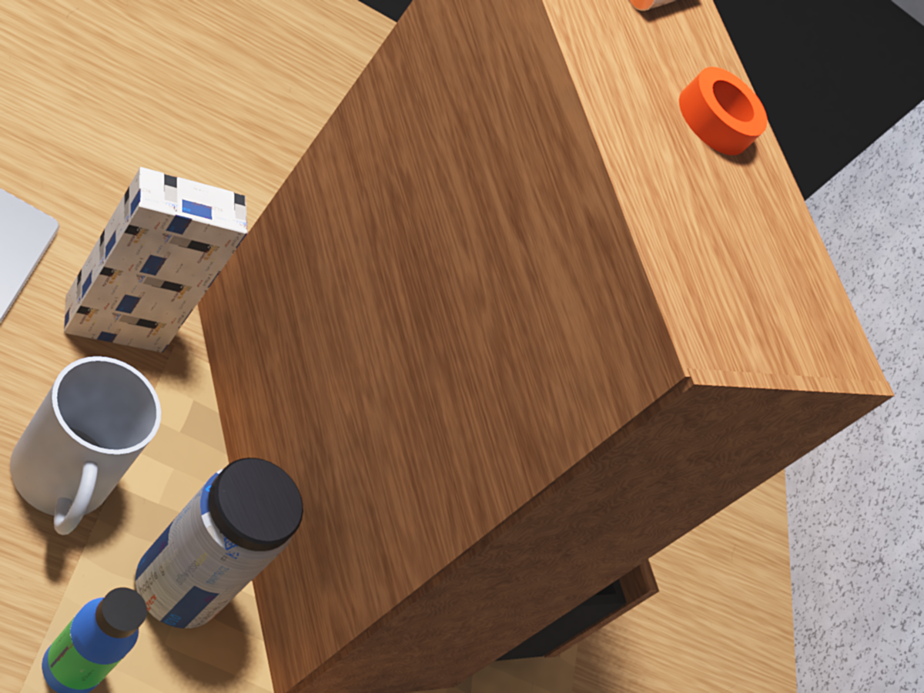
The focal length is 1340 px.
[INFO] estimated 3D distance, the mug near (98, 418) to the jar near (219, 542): 18 cm
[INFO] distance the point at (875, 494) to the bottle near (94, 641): 80 cm
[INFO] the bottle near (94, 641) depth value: 87 cm
